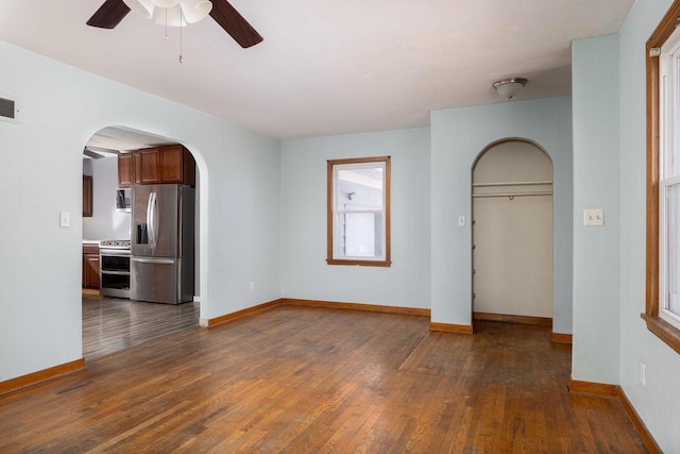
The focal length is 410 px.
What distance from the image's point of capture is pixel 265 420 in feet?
8.29

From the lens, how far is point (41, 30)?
2746mm

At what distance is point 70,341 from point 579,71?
4486mm

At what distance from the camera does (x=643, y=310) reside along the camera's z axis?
2.35 metres

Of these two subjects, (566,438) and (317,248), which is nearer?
(566,438)

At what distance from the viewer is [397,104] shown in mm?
4484

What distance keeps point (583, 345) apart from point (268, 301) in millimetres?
4185

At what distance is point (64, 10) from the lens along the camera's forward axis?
2.48 metres

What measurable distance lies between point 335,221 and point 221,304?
203cm

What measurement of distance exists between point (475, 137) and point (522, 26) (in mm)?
1893

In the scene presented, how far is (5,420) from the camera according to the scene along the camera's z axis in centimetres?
251

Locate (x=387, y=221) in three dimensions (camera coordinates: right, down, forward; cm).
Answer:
(66, -7, 572)

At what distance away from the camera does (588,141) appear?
2955 millimetres

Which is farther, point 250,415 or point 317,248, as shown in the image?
point 317,248

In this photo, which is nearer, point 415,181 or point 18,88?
point 18,88

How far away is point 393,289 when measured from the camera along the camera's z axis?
570 centimetres

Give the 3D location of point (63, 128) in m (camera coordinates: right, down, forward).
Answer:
(-2.24, -0.80, 3.30)

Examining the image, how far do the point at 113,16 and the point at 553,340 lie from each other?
181 inches

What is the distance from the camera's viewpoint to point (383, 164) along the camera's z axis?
580 cm

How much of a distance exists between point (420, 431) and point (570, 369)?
1.79 m

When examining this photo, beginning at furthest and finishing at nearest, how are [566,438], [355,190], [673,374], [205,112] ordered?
1. [355,190]
2. [205,112]
3. [566,438]
4. [673,374]

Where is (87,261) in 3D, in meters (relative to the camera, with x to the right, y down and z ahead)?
(-4.33, 0.58, 7.01)

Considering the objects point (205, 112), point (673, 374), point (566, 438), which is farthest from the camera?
point (205, 112)
